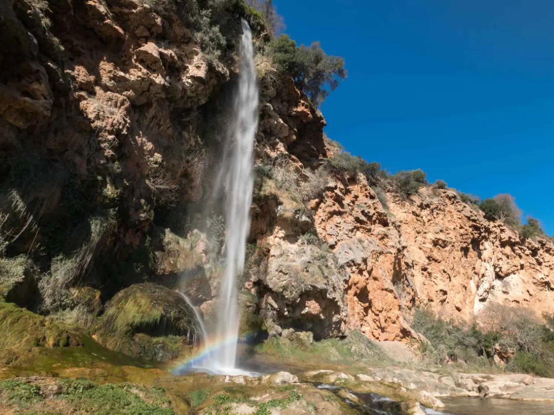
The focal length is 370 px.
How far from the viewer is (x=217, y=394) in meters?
6.22

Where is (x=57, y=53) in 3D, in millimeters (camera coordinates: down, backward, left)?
(-4398, -11139, 6214)

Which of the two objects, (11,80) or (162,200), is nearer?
(11,80)

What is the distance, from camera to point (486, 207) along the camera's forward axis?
102ft

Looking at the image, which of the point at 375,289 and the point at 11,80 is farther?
the point at 375,289

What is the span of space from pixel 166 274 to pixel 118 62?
7.93m

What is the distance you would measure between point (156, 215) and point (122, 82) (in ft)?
17.7

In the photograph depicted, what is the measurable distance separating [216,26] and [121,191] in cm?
939

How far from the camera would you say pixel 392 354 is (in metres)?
19.2

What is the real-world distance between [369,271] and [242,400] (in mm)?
16754

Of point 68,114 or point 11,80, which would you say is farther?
point 68,114

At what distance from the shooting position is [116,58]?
44.9 ft

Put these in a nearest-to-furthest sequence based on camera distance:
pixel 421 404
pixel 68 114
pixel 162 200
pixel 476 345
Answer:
1. pixel 421 404
2. pixel 68 114
3. pixel 162 200
4. pixel 476 345

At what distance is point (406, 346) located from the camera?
20.1 metres

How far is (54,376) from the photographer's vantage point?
606 centimetres

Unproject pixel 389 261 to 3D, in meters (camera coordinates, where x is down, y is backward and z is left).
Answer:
(3.41, -23.15, -7.15)

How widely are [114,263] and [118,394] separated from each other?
8.23 meters

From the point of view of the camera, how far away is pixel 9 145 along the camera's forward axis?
9896 millimetres

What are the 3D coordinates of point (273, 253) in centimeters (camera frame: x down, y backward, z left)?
(229, -1887, 13)

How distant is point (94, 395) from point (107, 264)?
809 cm

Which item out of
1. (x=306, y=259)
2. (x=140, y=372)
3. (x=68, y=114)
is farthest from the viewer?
(x=306, y=259)

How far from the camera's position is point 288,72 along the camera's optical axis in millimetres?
22893

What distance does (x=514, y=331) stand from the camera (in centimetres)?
2386
